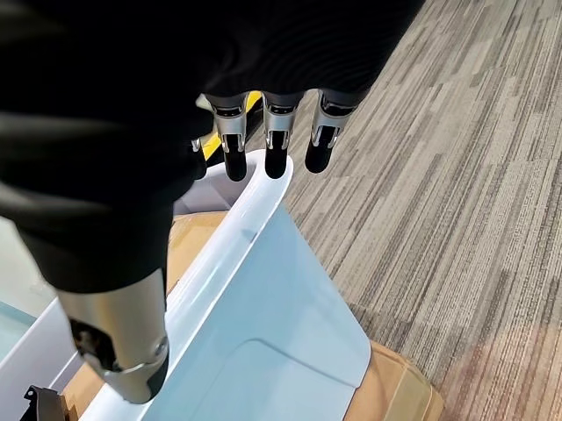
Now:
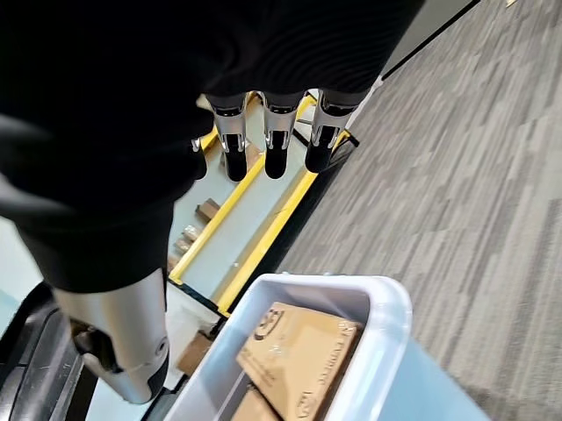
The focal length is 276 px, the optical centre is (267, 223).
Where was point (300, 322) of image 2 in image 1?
[186, 226]
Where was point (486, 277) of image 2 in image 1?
[372, 216]
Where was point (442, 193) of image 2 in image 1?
[353, 143]
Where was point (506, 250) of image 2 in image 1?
[391, 194]
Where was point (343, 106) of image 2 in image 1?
on the gripper
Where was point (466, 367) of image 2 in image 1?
[341, 288]
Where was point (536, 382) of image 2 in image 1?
[392, 298]
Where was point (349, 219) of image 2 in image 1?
hidden
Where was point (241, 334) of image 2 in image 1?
hidden
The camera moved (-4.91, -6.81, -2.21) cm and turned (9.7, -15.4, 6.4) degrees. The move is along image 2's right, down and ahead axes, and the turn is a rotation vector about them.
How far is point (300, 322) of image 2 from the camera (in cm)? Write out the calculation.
In image 1: (186, 226)
Lens distortion: small
Without the rotation = (186, 226) rotated by (-9.7, 15.4, -6.4) degrees = (265, 277)
Shift in y = 277 - 322 = -45 px
Pixels from centre = 277 - 223 = 54 px
Depth = (focal length * move down - pixels from centre * move ahead) / shift = (276 * (-6.81) - 54 * (-2.21)) / (-45) = (-1879.56 - (-119.34)) / (-45) = -1760.22 / (-45) = 39.1 cm
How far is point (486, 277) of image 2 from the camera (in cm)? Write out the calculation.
In image 1: (372, 216)
Lens distortion: small
Without the rotation = (372, 216) rotated by (-9.7, 15.4, -6.4) degrees = (471, 247)
Shift in y = 247 - 277 = -30 px
Pixels from centre = 247 - 223 = 24 px
Depth = (focal length * move down - pixels from centre * move ahead) / shift = (276 * (-6.81) - 24 * (-2.21)) / (-30) = (-1879.56 - (-53.04)) / (-30) = -1826.52 / (-30) = 60.9 cm
